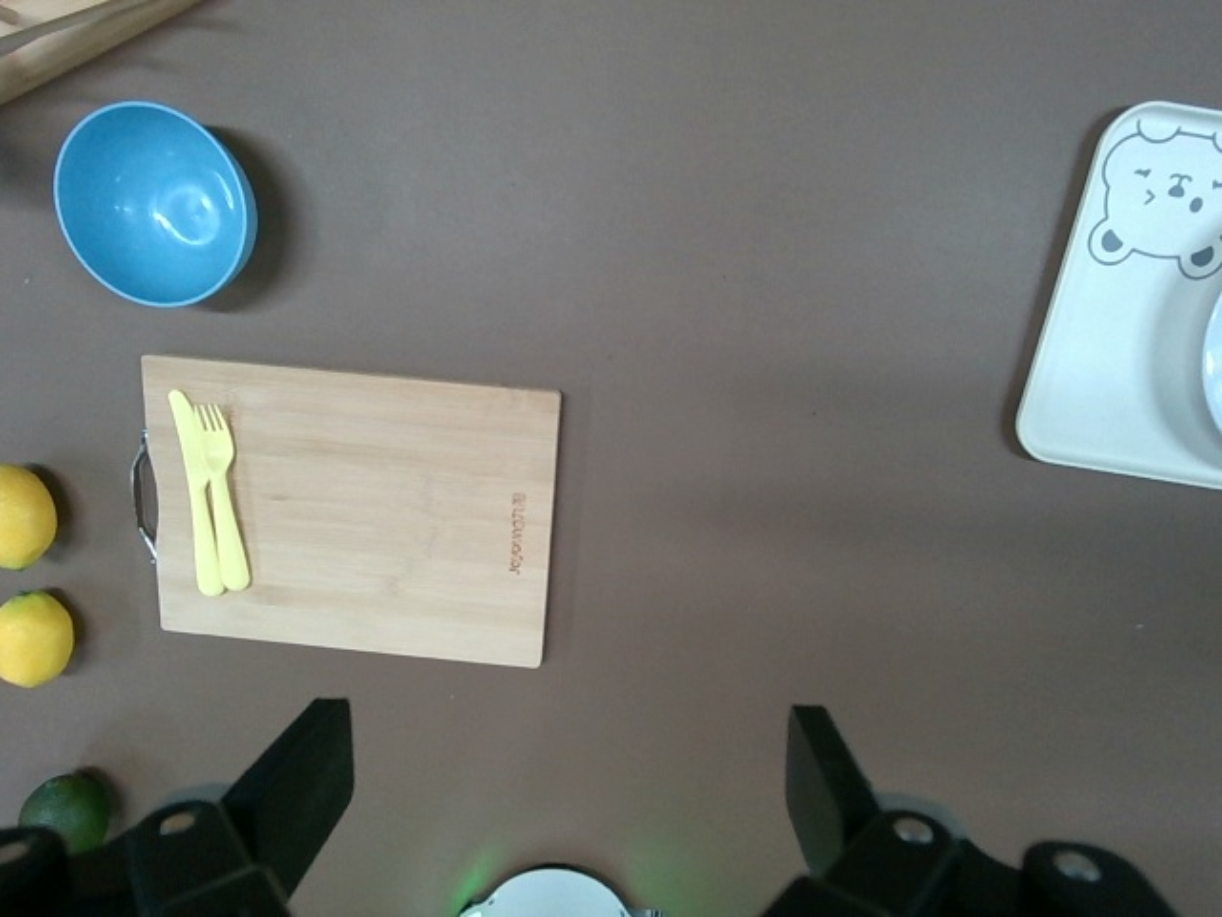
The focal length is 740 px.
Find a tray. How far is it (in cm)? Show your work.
Pixel: (1114, 396)
Opposite edges: (1119, 117), (1119, 472)
Size in the image = 472 − 117 = 355 px
Physical size ≈ 26.7 cm
Depth = focal length × physical size ÷ size in the image = 740 × 26.7 ÷ 355 = 55.7 cm
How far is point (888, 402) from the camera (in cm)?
58.7
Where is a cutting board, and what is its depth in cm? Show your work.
Pixel: (392, 497)
Opposite edges: (157, 494), (550, 529)
Size in the image = √((550 − 157)² + (529 − 494)²) = 395 px
Physical size ≈ 32.5 cm
Depth = focal length × physical size ÷ size in the image = 740 × 32.5 ÷ 395 = 60.9 cm
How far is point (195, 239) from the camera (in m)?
0.553
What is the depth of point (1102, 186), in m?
0.543
